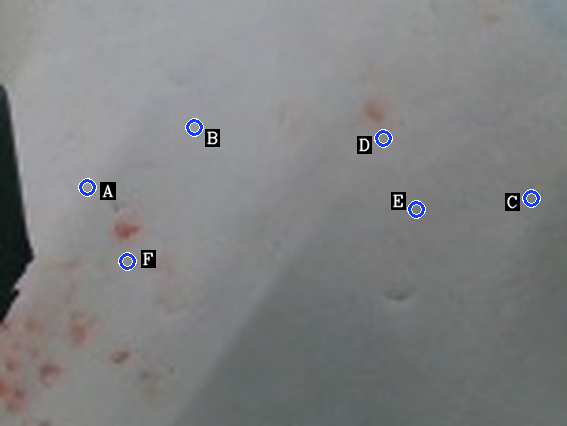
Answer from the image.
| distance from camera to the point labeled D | 12.6 centimeters. |
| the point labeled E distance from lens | 12.1 centimeters. |
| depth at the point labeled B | 13.7 centimeters. |
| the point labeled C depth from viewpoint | 11.6 centimeters. |
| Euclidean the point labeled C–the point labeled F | 6.5 centimeters. |
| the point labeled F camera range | 13.4 centimeters. |
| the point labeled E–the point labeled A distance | 5.8 centimeters. |
